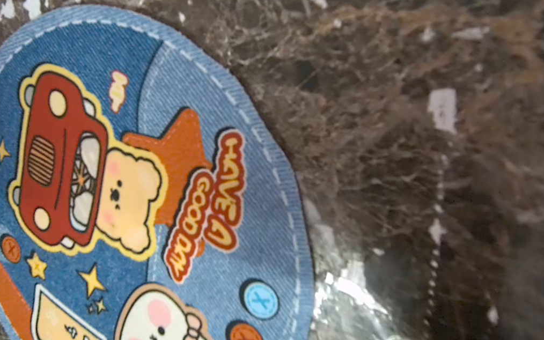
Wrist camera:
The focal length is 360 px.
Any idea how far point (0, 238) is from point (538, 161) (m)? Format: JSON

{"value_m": 0.219}

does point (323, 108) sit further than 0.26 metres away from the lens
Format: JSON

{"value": false}

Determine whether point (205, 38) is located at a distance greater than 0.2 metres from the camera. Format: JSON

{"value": false}

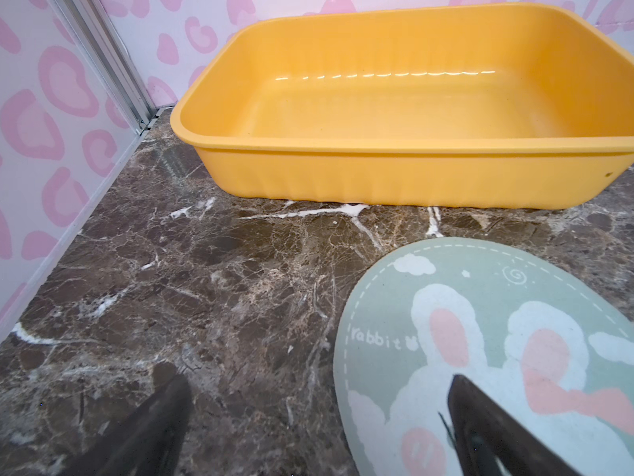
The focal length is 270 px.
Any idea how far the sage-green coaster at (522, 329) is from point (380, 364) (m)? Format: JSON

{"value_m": 0.090}

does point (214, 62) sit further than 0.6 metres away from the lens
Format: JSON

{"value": false}

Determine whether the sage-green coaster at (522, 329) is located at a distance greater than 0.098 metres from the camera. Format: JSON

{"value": true}

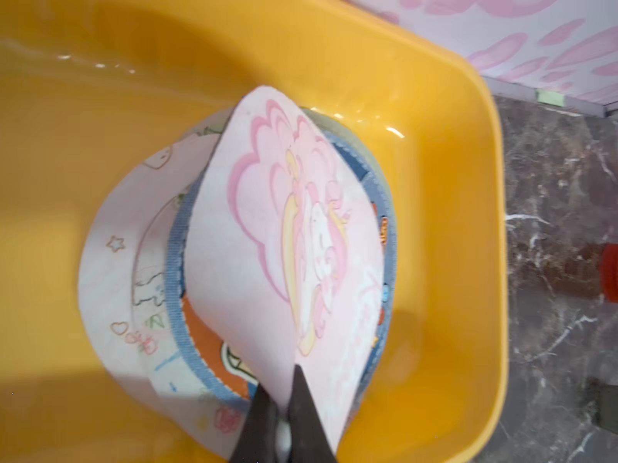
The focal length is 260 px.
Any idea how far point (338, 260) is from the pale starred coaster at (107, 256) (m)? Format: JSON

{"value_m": 0.133}

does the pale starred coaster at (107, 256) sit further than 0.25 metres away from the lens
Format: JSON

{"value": false}

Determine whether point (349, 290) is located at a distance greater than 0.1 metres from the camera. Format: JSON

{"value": true}

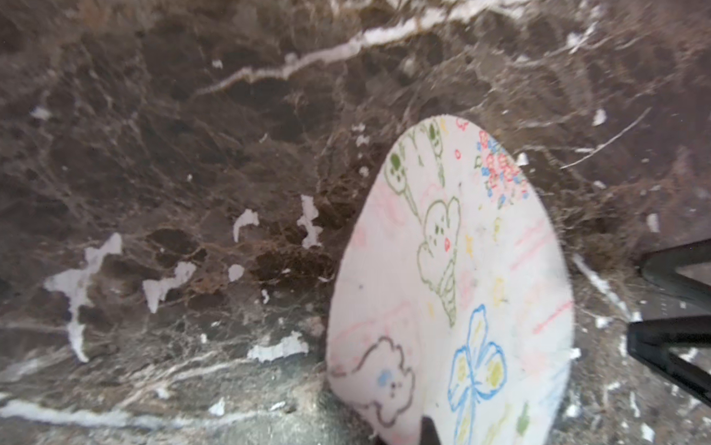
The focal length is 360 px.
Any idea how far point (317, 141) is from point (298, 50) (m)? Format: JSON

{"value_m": 0.034}

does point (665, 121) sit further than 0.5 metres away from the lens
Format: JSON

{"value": false}

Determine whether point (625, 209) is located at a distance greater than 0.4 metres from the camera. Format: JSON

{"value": false}

